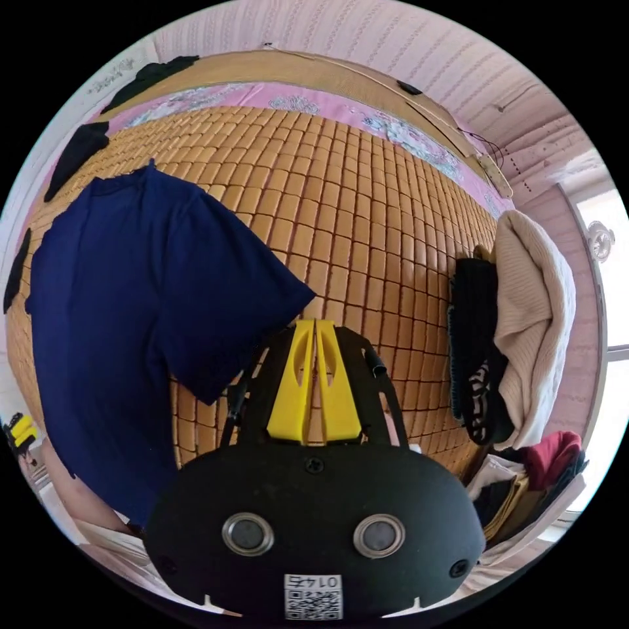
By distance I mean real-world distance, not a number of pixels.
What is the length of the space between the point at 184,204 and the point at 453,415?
0.457 m

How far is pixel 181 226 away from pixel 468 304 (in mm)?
351

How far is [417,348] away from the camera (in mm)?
209

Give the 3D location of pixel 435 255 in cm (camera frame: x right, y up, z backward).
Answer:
(18.2, 9.3, -22.8)

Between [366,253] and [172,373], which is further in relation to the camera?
[366,253]

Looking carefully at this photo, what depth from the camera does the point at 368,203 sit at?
21.3 cm

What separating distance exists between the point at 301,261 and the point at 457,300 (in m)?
0.210

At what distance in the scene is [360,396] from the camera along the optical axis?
0.069 meters

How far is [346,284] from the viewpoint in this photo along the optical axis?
0.197 m

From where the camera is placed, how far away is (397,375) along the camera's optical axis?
0.660ft

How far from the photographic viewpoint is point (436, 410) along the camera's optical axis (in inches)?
8.25

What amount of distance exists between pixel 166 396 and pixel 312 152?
36.4 cm

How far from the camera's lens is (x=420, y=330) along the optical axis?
212mm

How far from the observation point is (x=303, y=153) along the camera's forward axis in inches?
7.86

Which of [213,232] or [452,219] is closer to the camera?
[213,232]

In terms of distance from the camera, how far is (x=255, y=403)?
0.066 metres

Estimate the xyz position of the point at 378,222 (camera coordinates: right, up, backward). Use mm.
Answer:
(86, 126, -213)

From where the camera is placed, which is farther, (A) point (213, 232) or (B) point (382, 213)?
(B) point (382, 213)

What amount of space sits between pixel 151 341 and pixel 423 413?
1.125 ft

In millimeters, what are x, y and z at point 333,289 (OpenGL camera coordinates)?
(22, 31, -193)

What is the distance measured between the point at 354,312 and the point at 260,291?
0.101m
